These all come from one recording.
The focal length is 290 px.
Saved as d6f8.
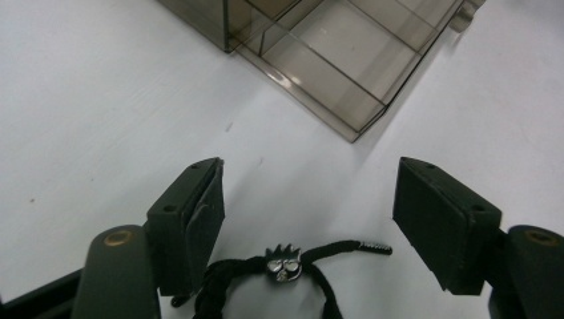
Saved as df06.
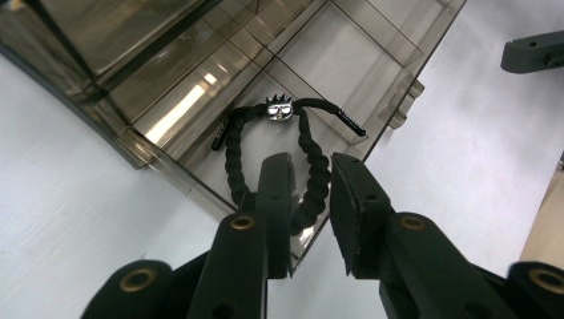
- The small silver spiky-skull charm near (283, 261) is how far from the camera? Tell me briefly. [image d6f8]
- The depth is 11.1cm.
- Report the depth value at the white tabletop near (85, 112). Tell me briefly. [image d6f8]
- I'd estimate 12.8cm.
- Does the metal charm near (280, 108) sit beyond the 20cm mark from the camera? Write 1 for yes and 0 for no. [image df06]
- 0
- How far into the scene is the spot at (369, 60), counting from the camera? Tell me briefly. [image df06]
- Somewhere near 18.6cm.
